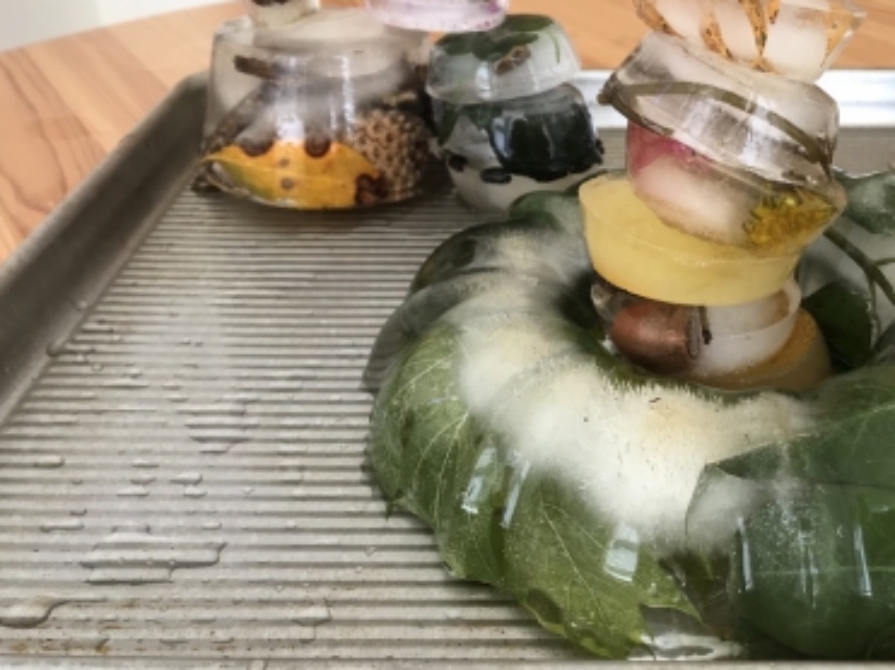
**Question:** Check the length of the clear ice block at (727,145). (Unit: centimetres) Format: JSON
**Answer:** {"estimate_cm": 7.4}

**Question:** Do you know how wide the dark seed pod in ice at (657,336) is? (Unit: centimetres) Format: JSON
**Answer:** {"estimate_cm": 2.8}

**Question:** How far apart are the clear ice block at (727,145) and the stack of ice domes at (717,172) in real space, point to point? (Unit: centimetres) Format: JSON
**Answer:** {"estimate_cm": 1.1}

